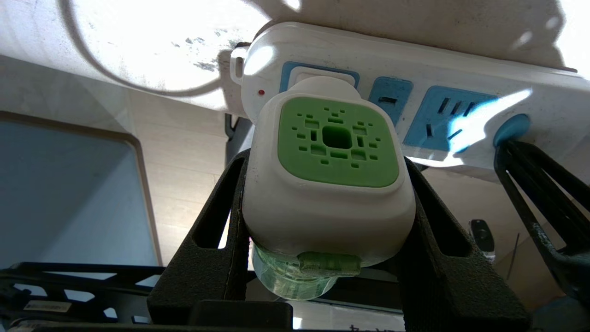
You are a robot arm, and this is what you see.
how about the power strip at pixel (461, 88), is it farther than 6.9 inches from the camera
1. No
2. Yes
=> 1
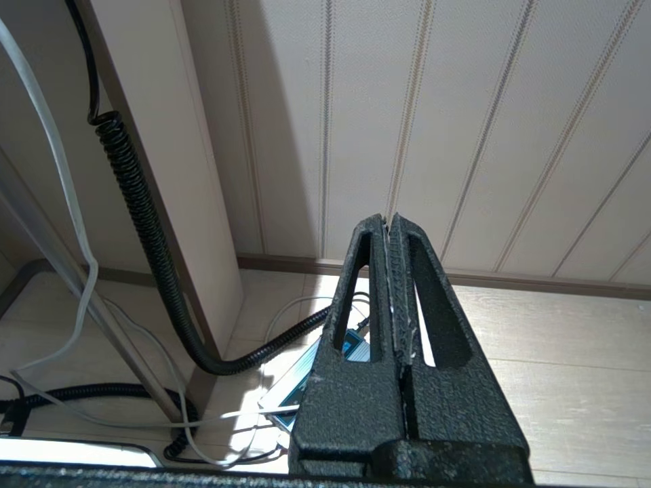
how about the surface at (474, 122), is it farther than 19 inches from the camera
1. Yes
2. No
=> 1
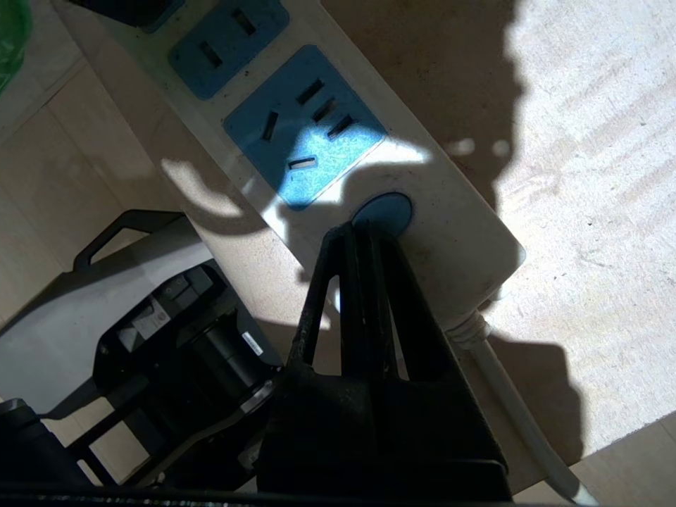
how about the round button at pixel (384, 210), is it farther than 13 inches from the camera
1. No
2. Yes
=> 1
